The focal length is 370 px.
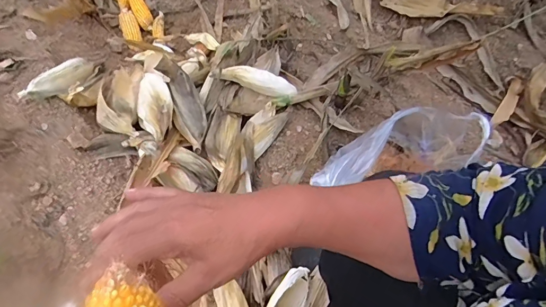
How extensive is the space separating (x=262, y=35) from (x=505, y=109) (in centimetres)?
69.1

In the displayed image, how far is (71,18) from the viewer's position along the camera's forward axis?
3.933 ft

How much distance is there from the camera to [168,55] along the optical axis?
3.605 feet

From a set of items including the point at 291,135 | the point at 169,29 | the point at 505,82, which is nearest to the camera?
the point at 291,135

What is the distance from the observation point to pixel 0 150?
2.845 feet

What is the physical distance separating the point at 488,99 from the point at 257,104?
2.124 feet

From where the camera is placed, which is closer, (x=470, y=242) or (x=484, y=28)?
(x=470, y=242)

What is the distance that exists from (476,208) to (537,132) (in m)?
0.853

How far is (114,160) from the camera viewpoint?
0.884 meters

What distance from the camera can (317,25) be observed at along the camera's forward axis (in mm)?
1157

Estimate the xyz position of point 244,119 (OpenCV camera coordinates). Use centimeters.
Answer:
(-7.4, -8.7, 95.7)

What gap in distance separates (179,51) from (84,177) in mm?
521

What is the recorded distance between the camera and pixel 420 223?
306 millimetres

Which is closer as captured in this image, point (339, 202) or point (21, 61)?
point (339, 202)

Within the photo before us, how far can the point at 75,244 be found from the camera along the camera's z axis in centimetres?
77.1

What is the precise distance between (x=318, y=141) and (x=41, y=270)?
643 millimetres

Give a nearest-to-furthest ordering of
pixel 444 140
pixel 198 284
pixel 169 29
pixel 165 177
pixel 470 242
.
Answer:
pixel 198 284 → pixel 470 242 → pixel 444 140 → pixel 165 177 → pixel 169 29

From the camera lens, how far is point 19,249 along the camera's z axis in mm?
742

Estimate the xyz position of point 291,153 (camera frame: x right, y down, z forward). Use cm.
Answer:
(4.7, -0.1, 92.8)

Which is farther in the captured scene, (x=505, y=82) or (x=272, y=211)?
(x=505, y=82)

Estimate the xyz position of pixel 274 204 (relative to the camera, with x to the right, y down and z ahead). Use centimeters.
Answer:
(0.1, 4.0, 29.4)

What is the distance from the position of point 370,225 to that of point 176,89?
73.6cm

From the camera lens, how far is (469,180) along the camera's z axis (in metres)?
0.319
